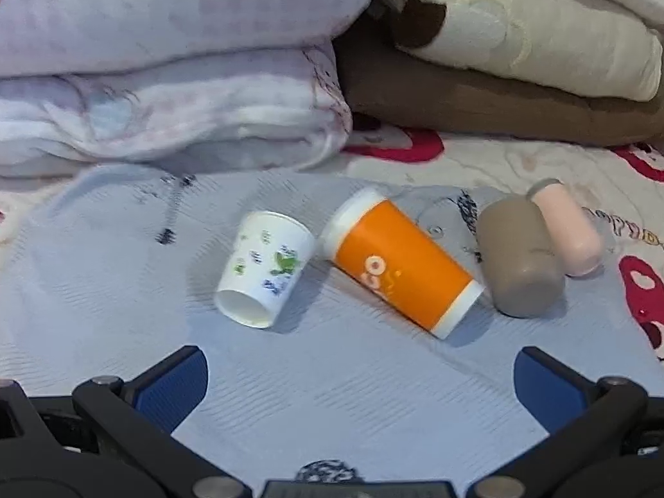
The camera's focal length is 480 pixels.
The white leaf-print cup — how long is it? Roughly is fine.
about 98 millimeters
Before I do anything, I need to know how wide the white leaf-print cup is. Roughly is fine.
about 56 millimeters
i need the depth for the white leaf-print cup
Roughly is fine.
about 381 millimeters
